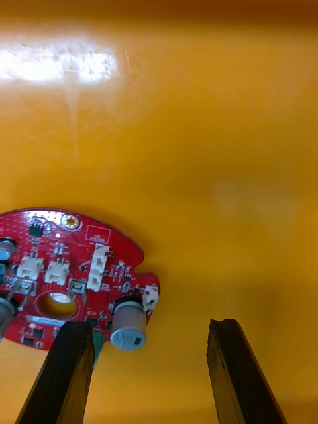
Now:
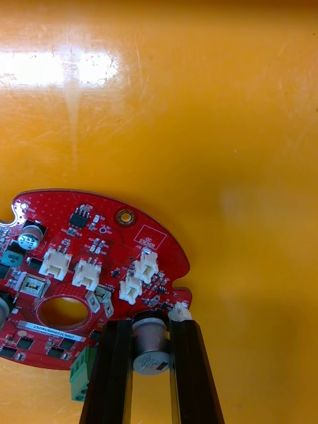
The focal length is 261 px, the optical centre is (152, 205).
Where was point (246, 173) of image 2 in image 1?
[225, 165]
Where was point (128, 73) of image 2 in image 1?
[120, 79]
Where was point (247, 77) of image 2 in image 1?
[224, 82]
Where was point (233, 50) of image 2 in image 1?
[211, 59]
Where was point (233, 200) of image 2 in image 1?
[213, 189]
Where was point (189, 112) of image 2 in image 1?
[174, 112]
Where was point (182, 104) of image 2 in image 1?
[167, 105]
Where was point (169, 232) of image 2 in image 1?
moved
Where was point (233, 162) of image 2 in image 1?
[213, 156]
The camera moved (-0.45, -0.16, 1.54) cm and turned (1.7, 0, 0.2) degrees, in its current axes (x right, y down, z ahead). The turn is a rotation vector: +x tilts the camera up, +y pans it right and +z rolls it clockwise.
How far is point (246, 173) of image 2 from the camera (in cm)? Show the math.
Same point in image 1: (225, 165)
Lens distortion: small
Corrected for the turn = (225, 165) rotated by (-1.7, 0, -0.2) degrees = (225, 173)
Disparity in x = 225 − 246 = -21 px
Pixels from centre = 225 − 152 = 73 px
Depth = (focal length × move right − pixels from centre × move ahead) ÷ disparity = (261 × (-0.45) − 73 × 1.54) ÷ (-21) = (-117.45 − 112.42) ÷ (-21) = -229.87 ÷ (-21) = 10.9 cm
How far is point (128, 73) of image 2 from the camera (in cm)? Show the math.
Same point in image 1: (120, 79)
Lens distortion: small
Corrected for the turn = (120, 79) rotated by (-1.7, 0, -0.2) degrees = (120, 89)
Disparity in y = 89 − 73 = 16 px
Pixels from centre = 89 − 205 = -116 px
Depth = (focal length × move down − pixels from centre × move ahead) ÷ disparity = (261 × (-0.16) − (-116) × 1.54) ÷ 16 = (-41.76 − (-178.64)) ÷ 16 = 136.88 ÷ 16 = 8.6 cm
